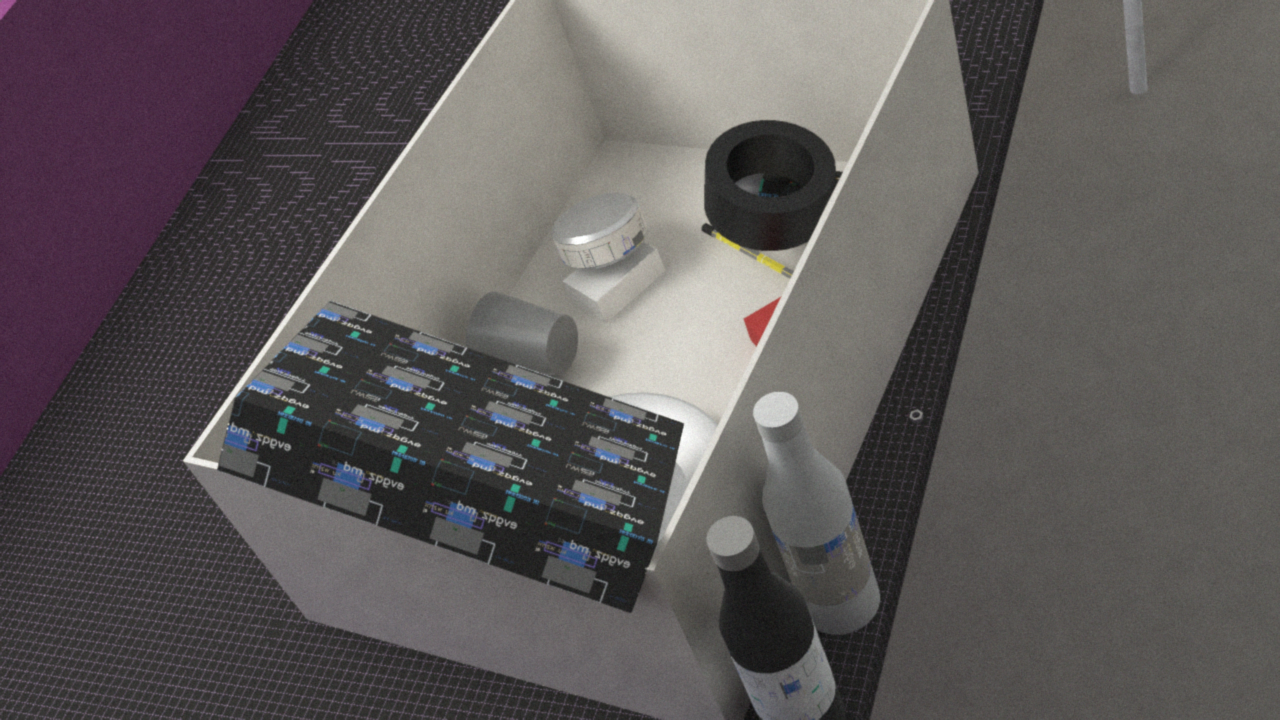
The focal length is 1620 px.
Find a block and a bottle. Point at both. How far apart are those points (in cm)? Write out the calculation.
Block: at (614, 282), depth ≈ 148.0 cm
Bottle: at (814, 522), depth ≈ 110.8 cm
Gap in the image plane ≈ 23.1 cm
Depth gap = 148.0 - 110.8 = 37.2 cm
Straight-line distance = √(gap in the image plane² + depth gap²) = √(23.1² + 37.2²) = 43.8 cm
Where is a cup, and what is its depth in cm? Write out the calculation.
Location: (523, 334)
Edges: (471, 316), (575, 351)
Size in pixels = √((575 - 471)² + (351 - 316)²) = 110 px
Actual size ≈ 9.8 cm
Distance from the camera = focal length · actual size / size in pixels = 1620 · 9.8 / 110 = 144.3 cm
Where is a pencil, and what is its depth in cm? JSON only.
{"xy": [749, 253], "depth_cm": 149.0}
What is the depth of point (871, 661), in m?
1.19
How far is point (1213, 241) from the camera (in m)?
2.44
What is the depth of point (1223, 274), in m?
2.39
